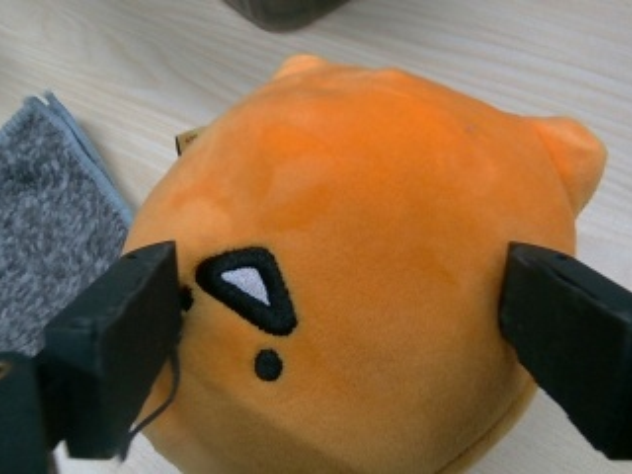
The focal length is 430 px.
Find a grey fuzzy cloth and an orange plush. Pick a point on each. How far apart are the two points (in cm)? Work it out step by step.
Grey fuzzy cloth: pixel (6, 230), depth ≈ 20.5 cm
Orange plush: pixel (342, 204), depth ≈ 8.3 cm
Gap in the image plane ≈ 15.0 cm
Depth gap = 20.5 - 8.3 = 12.2 cm
Total distance = √(gap in the image plane² + depth gap²) = √(15.0² + 12.2²) = 19.3 cm
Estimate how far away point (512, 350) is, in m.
0.091
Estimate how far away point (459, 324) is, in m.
0.084
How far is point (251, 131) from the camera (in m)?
0.090
